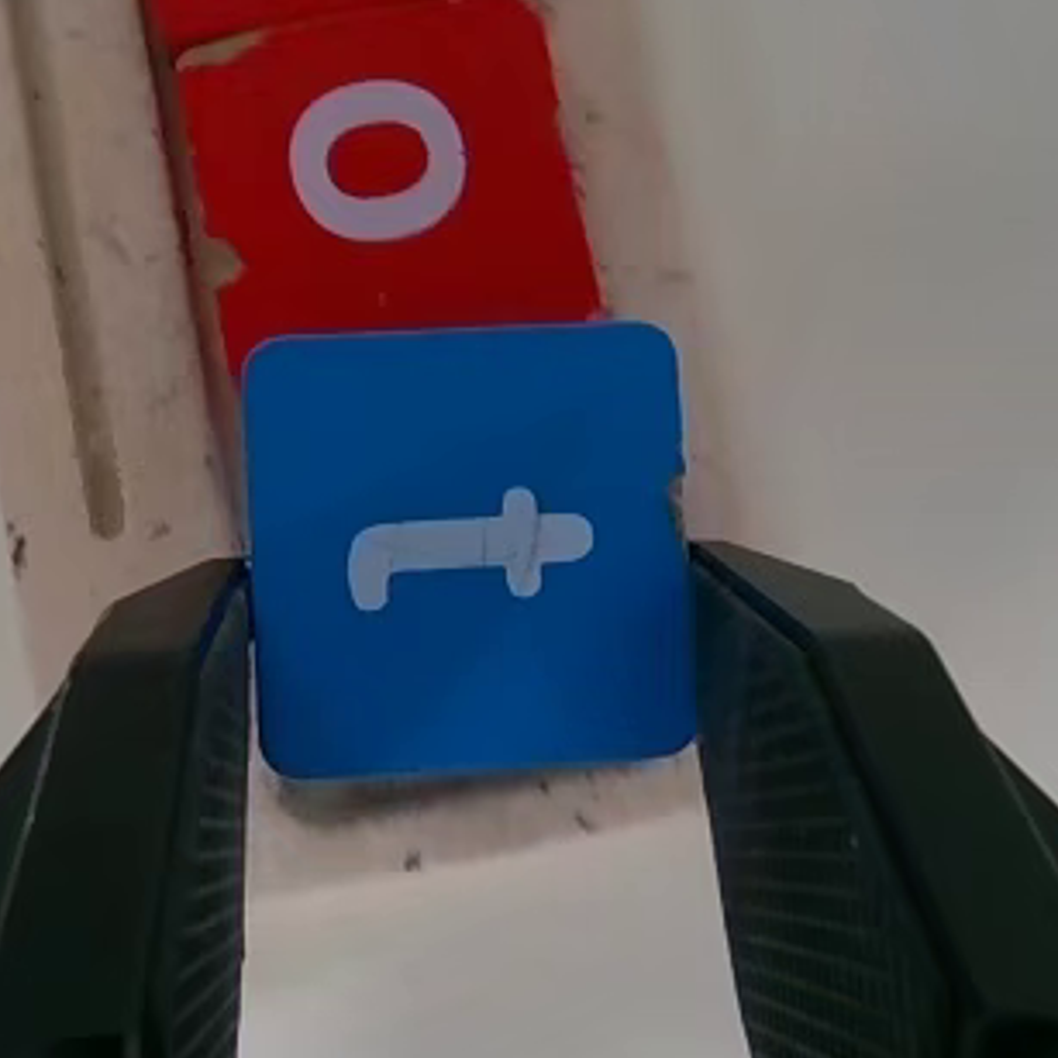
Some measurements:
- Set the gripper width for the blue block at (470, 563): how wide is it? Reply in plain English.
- To grasp the blue block at (470, 563), the gripper must open about 30 millimeters.
